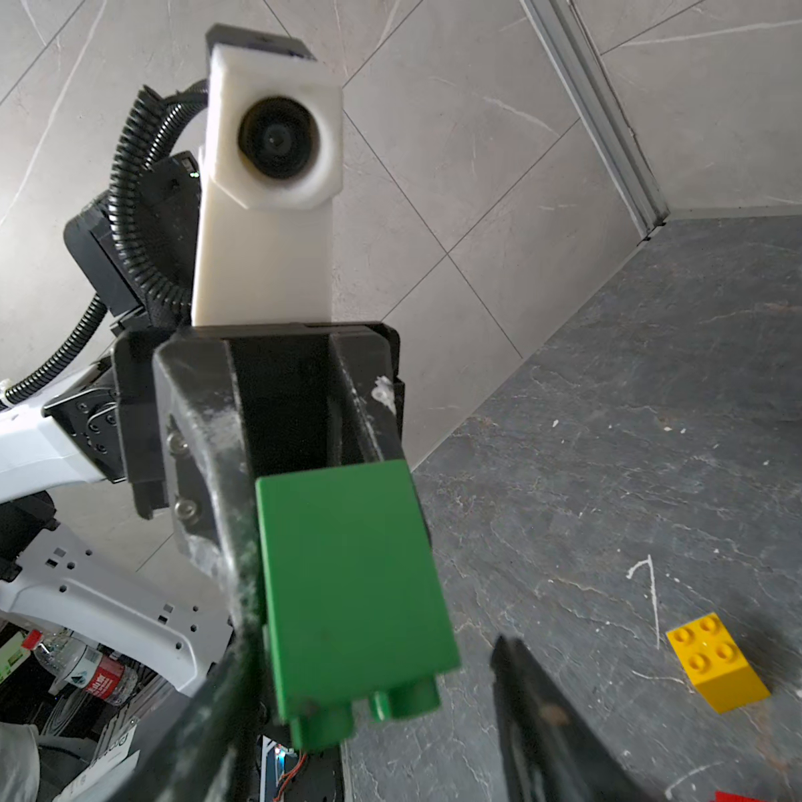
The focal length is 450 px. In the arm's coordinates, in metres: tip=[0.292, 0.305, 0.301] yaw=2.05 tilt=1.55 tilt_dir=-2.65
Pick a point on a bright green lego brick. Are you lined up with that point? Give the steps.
Bright green lego brick: at (359, 625)
Where the gripper would land if lowered vertically: (385, 658)
Offset right in the image ≈ 0.011 m (measured parallel to the ground, though from here the point appears left of the landing spot)
Offset up in the image ≈ -0.010 m (measured parallel to the ground, though from here the point appears above the landing spot)
Image right, in the arm's axes = (cos(yaw), sin(yaw)) = (cos(2.05), sin(2.05)) = (-0.461, 0.887)
Image up, in the arm's axes = (-sin(yaw), cos(yaw)) = (-0.887, -0.461)
Move = offset right * image right + offset up * image up = 0.011 * (-0.461, 0.887) + (-0.010) * (-0.887, -0.461) = (0.004, 0.014) m
Target = tip + move = (0.292, 0.305) + (0.004, 0.014) = (0.296, 0.319) m
Distance to move = sqrt(0.004^2 + 0.014^2) = 0.015 m
Lined up (within 0.02 m)? 0.015 < 0.02, so yes
